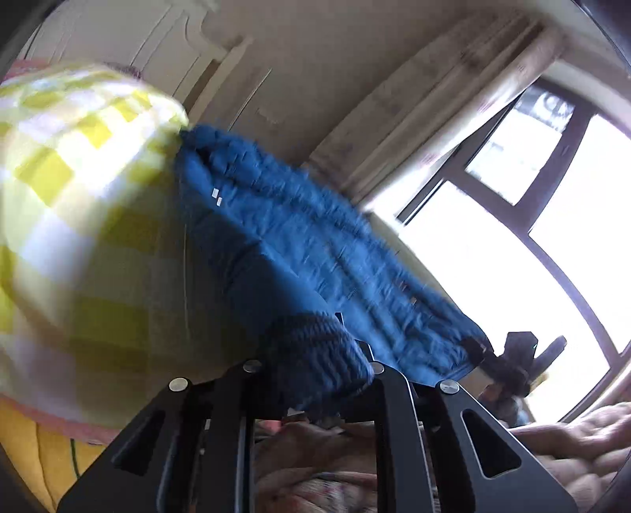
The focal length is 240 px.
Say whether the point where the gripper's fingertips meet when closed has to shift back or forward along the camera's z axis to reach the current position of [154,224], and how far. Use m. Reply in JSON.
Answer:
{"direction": "forward", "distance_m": 0.055}

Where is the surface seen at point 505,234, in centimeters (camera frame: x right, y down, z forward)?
(94.3, -13.5, 94.7)

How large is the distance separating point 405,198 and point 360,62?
0.90 m

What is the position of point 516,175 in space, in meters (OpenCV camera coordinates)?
(1.060, -0.459, 0.913)

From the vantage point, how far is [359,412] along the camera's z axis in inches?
2.79

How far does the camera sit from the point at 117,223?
6.19 inches

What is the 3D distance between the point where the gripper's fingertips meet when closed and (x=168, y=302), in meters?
0.11

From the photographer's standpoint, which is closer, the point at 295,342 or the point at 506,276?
the point at 295,342

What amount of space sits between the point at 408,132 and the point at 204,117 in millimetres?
1050

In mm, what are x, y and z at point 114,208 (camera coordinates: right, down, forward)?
(-188, -49, 163)

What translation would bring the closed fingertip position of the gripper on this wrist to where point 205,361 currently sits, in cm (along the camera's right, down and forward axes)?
(-7.2, 3.0, 0.7)

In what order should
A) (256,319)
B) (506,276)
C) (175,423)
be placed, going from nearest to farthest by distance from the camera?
1. (175,423)
2. (256,319)
3. (506,276)

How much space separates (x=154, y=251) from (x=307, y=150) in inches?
56.45

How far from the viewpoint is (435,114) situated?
31.69 inches

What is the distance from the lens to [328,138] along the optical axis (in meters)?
1.18

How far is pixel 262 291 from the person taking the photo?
0.10 m

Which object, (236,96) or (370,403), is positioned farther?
(236,96)

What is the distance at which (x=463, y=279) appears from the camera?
1076 millimetres

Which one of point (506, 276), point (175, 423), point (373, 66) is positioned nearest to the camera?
point (175, 423)

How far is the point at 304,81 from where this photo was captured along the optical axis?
110.8cm

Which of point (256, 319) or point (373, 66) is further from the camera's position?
point (373, 66)

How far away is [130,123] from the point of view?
261 millimetres

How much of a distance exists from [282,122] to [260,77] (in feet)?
1.02

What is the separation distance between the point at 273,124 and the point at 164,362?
1.42m

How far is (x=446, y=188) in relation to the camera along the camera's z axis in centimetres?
124.8

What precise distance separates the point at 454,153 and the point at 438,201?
1.133 ft

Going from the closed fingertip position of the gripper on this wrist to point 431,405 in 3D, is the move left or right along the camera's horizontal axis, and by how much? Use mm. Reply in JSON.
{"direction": "right", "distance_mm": 40}
